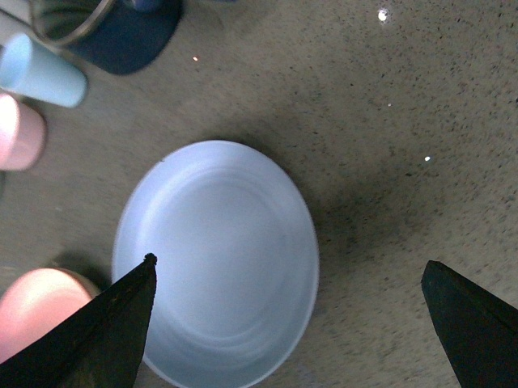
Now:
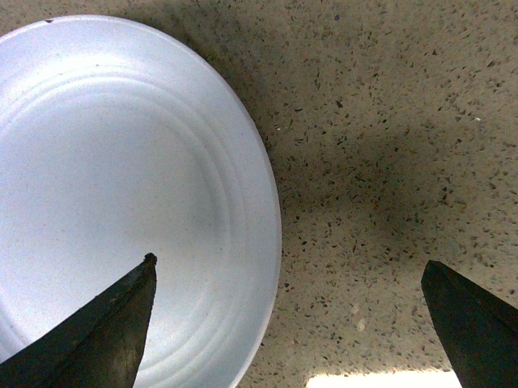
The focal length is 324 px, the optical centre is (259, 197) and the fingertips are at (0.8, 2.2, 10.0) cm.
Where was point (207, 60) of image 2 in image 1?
[242, 144]
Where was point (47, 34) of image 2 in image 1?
[162, 168]
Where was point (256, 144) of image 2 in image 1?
[282, 173]
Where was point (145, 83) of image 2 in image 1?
[215, 169]
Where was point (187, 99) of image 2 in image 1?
[239, 167]
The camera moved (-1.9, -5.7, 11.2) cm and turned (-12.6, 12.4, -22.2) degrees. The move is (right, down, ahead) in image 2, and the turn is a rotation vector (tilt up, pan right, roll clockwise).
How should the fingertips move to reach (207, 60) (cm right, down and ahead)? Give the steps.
Same point in image 1: (242, 144)
Lens distortion: small, but there's too little parallax to triangulate reliably
Depth by eye ≈ 17.5 cm
Right of the camera = (x - centre x) × depth / focal length = (207 - 259) × 17.5 / 324 = -2.8 cm
Down from the camera = (y - centre y) × depth / focal length = (60 - 197) × 17.5 / 324 = -7.4 cm
Offset = (right, down, depth) - fingertips = (-2.8, -7.4, 17.5) - (0.8, 2.2, 10.0) = (-3.6, -9.6, 7.5) cm
Between the fingers? no
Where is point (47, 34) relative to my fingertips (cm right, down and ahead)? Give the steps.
Same point in image 1: (162, 168)
Lens distortion: small
Without the rotation = (162, 168) rotated by (12.6, -12.4, 22.2) degrees = (109, 33)
Shift in x = 109 - 47 = 62 px
Pixels from centre = 109 - 259 = -150 px
Depth = (focal length × move right - pixels from centre × move ahead) / shift = (324 × (-1.9) - (-150) × 11.2) / 62 = (-615.6 - (-1680)) / 62 = 1064.4 / 62 = 17.2 cm
Right of the camera ≈ -11.5 cm
Down from the camera ≈ -8.9 cm
Offset = (right, down, depth) - fingertips = (-11.5, -8.9, 17.2) - (0.8, 2.2, 10.0) = (-12.3, -11.1, 7.2) cm
Between the fingers? no
